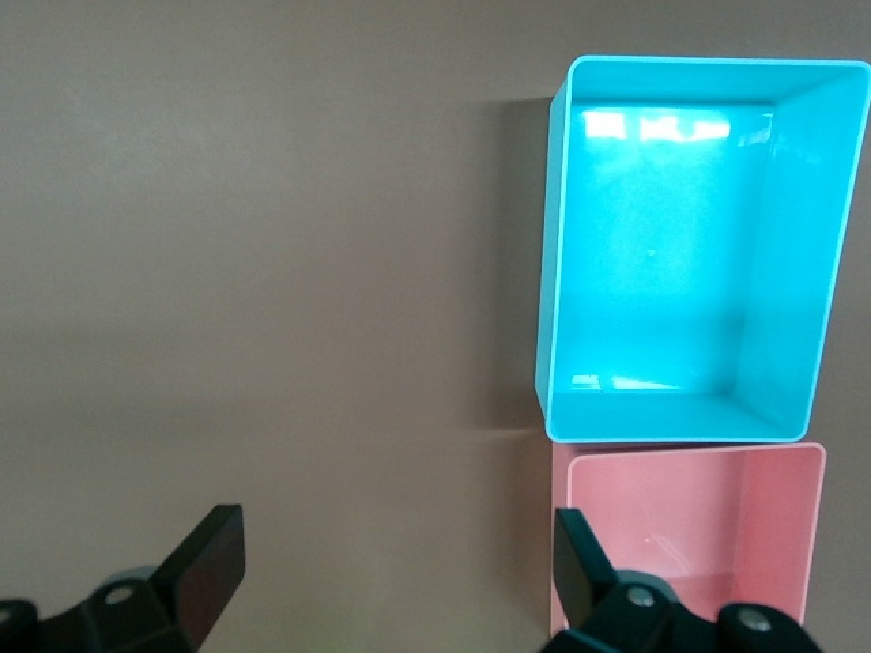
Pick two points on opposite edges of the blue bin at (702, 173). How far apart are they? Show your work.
Physical size ≈ 32.0 cm
Edge pixels: (690, 442), (712, 59)
Size in pixels = √((712 - 690)² + (442 - 59)²) = 384 px
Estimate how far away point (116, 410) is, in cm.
54.8
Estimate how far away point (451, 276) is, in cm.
52.7
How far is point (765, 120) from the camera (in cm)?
50.6
